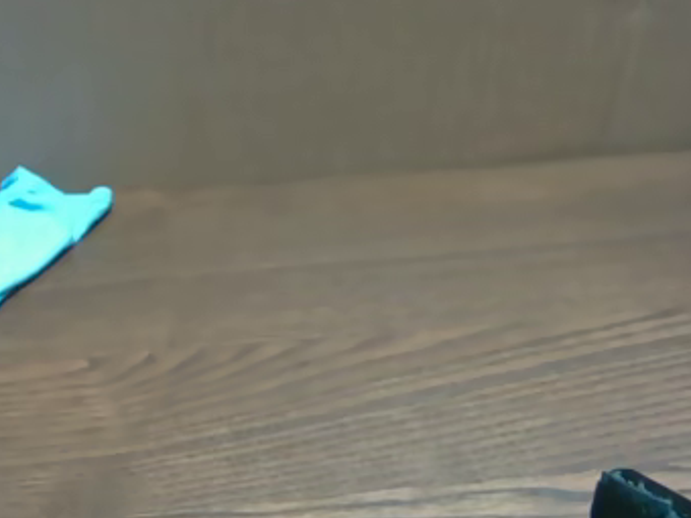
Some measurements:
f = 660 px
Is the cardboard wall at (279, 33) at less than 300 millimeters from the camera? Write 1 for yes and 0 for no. 0
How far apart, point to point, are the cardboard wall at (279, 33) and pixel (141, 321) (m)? 0.272 meters
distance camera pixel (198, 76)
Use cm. 55.1 centimeters
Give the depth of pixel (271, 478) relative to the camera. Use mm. 309 millimeters
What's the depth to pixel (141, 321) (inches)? 16.4 inches
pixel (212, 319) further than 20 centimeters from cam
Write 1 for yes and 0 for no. 1
